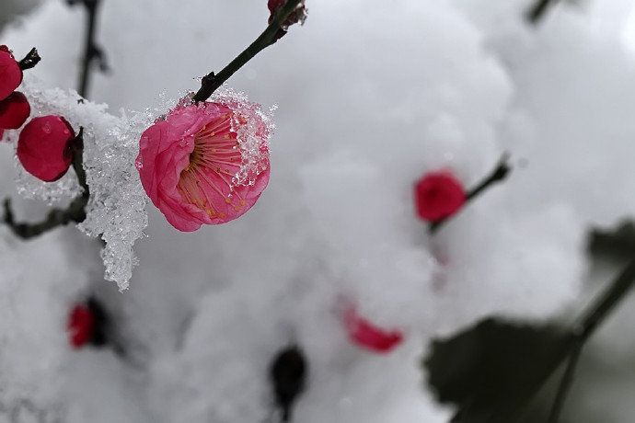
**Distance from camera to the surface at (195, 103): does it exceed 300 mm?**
No.

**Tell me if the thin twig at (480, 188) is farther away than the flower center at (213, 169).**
Yes.

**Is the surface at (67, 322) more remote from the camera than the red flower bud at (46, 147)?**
Yes.

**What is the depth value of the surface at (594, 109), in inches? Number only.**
10.1

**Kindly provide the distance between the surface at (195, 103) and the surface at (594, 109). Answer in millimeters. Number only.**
152

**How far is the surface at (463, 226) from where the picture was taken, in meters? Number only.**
0.225

